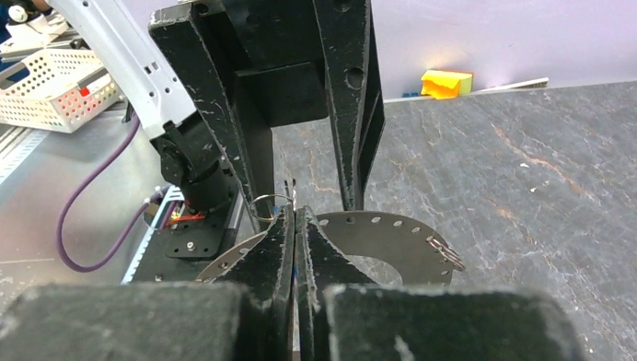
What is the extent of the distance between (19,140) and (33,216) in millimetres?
286

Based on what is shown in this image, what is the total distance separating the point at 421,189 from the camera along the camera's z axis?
21.05 inches

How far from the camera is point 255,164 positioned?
196mm

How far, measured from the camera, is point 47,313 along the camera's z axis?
3.2 centimetres

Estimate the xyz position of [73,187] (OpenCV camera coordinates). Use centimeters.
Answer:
(-40.9, 1.1, 64.1)

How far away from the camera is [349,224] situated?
0.603 feet

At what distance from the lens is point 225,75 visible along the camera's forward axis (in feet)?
0.586

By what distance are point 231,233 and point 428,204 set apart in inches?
10.09

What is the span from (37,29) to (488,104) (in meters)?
1.244

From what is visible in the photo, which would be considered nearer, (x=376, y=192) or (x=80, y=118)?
(x=376, y=192)

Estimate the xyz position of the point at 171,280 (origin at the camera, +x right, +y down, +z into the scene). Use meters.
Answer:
(-0.176, 0.119, 0.471)

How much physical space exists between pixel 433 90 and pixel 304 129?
0.246 metres

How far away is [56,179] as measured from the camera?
2.183ft

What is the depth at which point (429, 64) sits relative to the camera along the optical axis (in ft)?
2.410

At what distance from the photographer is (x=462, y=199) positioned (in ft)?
1.681

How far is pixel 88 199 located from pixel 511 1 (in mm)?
750

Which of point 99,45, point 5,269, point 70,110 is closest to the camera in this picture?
point 99,45

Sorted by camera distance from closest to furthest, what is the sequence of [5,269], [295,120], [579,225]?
[295,120], [579,225], [5,269]

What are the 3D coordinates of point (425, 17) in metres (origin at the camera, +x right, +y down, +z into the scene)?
(0.182, -0.278, 0.674)

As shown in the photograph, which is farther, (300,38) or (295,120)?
(295,120)

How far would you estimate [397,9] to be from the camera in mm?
668

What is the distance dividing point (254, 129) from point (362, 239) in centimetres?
7.8

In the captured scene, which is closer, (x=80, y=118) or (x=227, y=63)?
(x=227, y=63)
